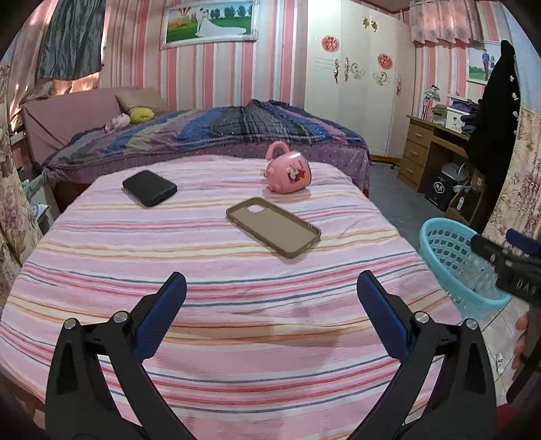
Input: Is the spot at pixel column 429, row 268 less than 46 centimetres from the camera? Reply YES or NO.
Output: YES
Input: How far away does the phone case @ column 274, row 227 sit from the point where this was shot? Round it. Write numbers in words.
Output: Thirty-two centimetres
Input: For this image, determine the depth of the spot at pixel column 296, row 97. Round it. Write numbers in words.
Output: Two hundred forty-seven centimetres
